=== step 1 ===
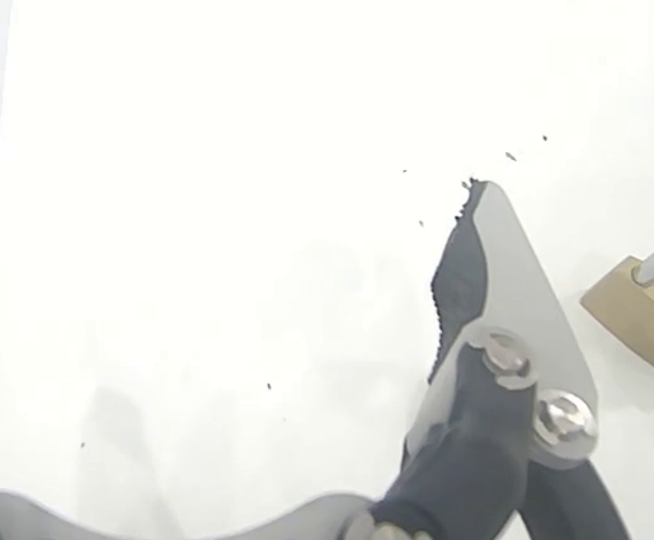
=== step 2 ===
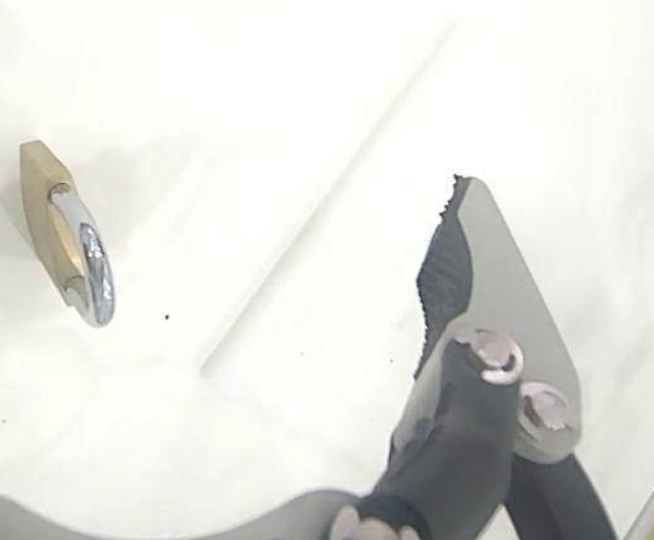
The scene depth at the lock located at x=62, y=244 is 6 in.
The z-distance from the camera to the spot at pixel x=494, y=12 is 11 in.
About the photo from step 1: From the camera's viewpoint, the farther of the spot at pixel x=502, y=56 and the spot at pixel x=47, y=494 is the spot at pixel x=502, y=56.
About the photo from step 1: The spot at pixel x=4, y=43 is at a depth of 45 in.
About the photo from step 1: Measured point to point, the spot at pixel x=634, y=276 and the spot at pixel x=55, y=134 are 10 in apart.
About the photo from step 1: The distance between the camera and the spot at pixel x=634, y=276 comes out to 9 in.
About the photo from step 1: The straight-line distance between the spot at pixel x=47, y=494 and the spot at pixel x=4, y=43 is 49 in.
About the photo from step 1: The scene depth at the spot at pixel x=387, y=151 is 11 in.
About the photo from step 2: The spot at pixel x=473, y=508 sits 3 in from the camera.
